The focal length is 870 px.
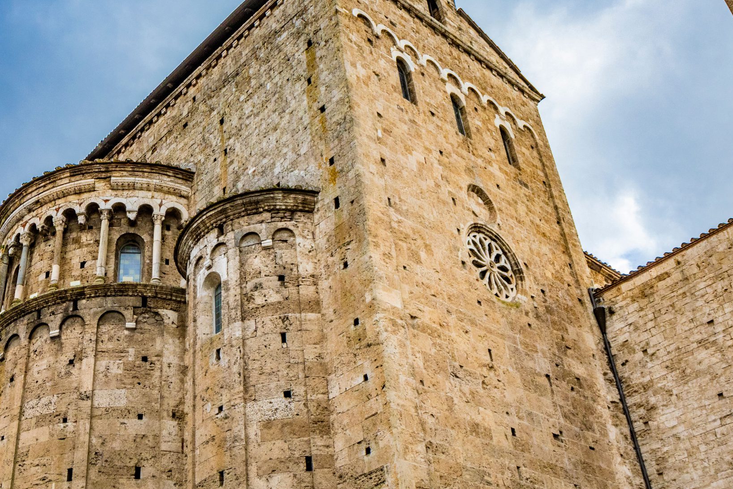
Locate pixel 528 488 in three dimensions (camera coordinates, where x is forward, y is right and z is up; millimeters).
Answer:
(16414, 2978, -4506)

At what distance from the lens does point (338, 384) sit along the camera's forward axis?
15.6m

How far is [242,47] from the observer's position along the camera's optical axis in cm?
2276

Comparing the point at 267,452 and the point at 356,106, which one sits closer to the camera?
the point at 267,452

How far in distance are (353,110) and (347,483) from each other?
767 cm

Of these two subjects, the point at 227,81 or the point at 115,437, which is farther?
the point at 227,81

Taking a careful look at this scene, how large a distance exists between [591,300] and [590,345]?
1528mm

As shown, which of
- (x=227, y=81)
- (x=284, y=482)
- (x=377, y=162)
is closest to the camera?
(x=284, y=482)

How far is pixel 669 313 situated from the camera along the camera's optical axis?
20.0 m

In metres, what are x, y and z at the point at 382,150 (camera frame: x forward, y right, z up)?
(18.24, 0.32, 1.97)

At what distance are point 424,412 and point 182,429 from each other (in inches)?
222

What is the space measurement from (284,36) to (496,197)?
6.54 m

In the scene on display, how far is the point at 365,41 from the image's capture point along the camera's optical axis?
20217 millimetres

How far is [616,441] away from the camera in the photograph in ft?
64.3

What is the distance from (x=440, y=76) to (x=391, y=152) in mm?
4872

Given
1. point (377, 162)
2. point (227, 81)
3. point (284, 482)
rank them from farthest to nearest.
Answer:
1. point (227, 81)
2. point (377, 162)
3. point (284, 482)

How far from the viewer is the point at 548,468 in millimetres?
17201

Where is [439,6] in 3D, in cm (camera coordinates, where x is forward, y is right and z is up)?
(2506, 209, 684)

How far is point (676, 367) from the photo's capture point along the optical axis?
19.5 metres

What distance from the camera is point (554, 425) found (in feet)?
59.6

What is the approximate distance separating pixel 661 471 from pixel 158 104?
1659 centimetres

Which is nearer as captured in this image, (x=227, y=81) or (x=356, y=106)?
(x=356, y=106)

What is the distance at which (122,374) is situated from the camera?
59.4ft
